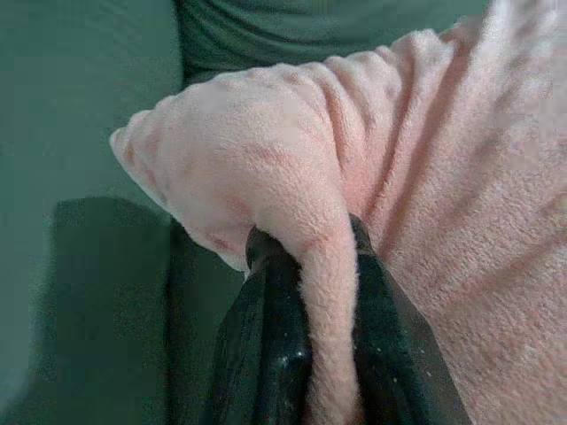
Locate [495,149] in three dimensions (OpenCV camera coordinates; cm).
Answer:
(6.2, -1.8, 10.6)

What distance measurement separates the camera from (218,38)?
1.474 feet

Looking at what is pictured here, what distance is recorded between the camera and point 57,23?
11.06 inches

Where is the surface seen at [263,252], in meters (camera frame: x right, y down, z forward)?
(-0.004, 0.008, 0.071)

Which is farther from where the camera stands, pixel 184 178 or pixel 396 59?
pixel 396 59

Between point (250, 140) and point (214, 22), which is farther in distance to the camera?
point (214, 22)

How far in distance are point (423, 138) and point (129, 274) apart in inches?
8.17

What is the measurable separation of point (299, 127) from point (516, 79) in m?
0.084

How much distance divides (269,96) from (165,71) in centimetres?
30.9

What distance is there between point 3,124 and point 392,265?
249 millimetres

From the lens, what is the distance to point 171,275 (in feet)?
0.956

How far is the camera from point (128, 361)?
0.220m

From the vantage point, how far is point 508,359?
0.069 m

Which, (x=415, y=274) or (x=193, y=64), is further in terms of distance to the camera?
(x=193, y=64)

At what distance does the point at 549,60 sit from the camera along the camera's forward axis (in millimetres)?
124

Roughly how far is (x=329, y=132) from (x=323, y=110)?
0.011 meters

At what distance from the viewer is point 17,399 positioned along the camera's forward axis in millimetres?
166

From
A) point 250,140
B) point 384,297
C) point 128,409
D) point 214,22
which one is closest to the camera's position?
point 384,297

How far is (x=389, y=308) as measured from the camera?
6.1 centimetres

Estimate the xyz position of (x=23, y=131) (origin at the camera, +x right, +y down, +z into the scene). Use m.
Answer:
(-0.166, -0.050, 0.225)

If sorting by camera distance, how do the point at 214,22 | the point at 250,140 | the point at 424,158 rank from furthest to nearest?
the point at 214,22
the point at 424,158
the point at 250,140

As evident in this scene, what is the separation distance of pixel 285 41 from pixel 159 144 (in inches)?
14.28

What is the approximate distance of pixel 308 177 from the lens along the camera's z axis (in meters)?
0.073
